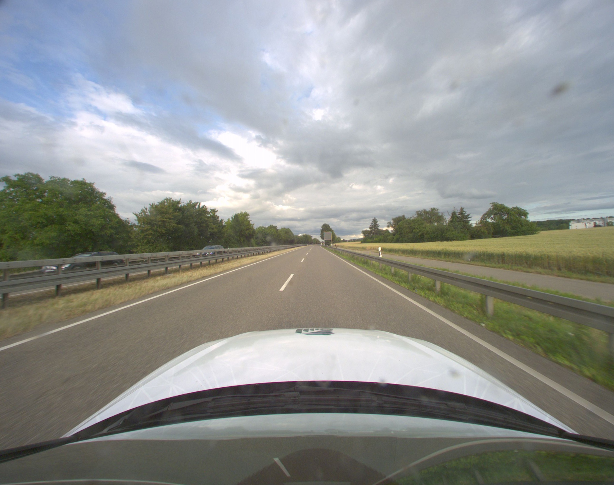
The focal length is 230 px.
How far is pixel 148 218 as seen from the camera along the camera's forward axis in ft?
94.4

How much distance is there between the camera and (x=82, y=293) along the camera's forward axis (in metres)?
8.13

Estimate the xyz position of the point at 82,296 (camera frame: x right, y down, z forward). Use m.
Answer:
(-6.73, 1.62, 6.76)

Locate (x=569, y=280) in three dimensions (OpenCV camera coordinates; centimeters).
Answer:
(1106, 165, 986)

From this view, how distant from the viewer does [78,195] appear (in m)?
25.7

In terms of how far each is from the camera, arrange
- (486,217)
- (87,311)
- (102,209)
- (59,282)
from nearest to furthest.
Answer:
(87,311) < (59,282) < (102,209) < (486,217)

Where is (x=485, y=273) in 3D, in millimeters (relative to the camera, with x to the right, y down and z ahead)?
(9704, 1789, 12814)

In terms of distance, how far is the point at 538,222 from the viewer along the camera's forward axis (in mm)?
64693

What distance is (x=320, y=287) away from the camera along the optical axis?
7.83m

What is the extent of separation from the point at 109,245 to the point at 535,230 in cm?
9832

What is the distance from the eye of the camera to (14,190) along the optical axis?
76.2 feet

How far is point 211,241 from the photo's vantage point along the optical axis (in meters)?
45.7

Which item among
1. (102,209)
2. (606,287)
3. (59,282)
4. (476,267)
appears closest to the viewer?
(59,282)

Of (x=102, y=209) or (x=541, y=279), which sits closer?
(x=541, y=279)

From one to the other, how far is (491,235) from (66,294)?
3152 inches

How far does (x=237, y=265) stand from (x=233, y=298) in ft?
32.1

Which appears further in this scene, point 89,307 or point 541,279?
point 541,279

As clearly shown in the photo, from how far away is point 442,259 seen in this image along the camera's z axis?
20.8 meters

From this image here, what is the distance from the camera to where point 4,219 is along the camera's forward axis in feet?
69.3

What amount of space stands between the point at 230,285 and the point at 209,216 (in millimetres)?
37397

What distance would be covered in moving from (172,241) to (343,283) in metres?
32.5

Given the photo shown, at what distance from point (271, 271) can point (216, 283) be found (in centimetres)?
406

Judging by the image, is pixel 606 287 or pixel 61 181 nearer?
pixel 606 287
